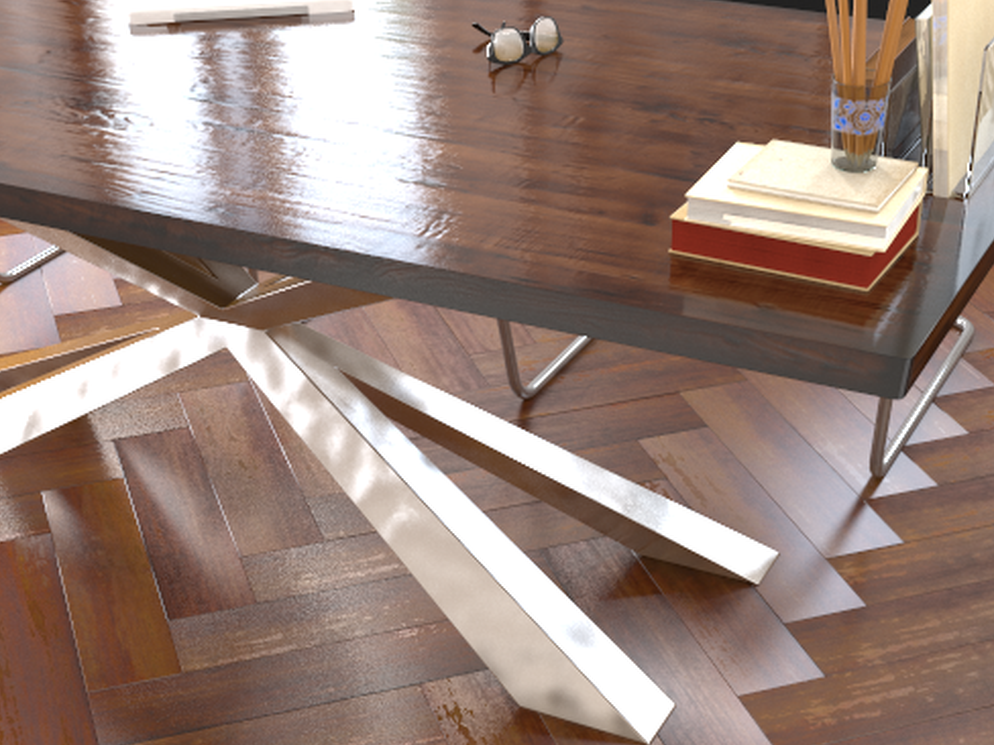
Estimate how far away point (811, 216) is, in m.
1.840
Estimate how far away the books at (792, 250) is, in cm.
187.2
